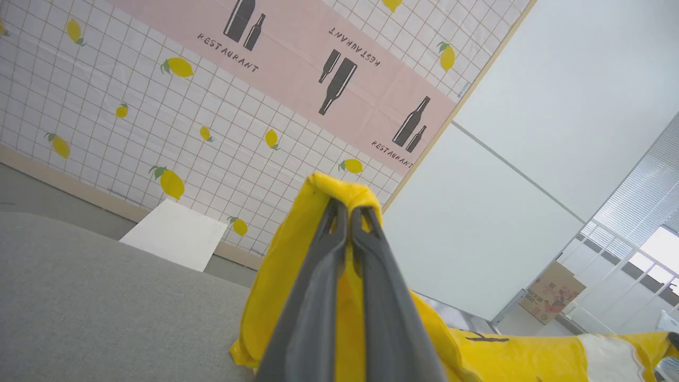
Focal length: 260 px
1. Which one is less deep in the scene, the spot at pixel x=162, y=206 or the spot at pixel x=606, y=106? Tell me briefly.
Looks like the spot at pixel x=162, y=206.
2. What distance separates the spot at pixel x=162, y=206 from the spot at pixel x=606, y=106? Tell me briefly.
Somewhere around 1.873 metres.
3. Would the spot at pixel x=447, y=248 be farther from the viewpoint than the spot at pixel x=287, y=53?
yep
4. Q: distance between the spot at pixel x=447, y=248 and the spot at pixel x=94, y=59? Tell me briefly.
It's about 1.554 metres.
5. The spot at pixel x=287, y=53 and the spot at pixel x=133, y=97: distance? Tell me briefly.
approx 0.461 metres
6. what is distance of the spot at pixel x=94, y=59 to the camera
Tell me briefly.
Roughly 0.672 metres.
